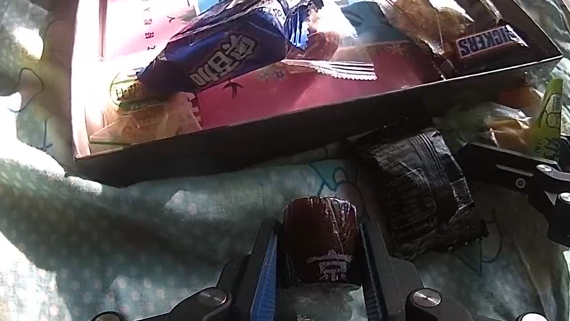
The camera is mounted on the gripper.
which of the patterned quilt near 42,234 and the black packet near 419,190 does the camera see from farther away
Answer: the black packet
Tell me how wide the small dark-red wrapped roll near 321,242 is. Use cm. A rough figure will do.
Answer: 3 cm
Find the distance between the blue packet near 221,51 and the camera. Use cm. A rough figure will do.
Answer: 12 cm
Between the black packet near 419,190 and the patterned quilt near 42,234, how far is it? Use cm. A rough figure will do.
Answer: 16 cm
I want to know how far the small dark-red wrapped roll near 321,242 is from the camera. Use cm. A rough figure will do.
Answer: 11 cm
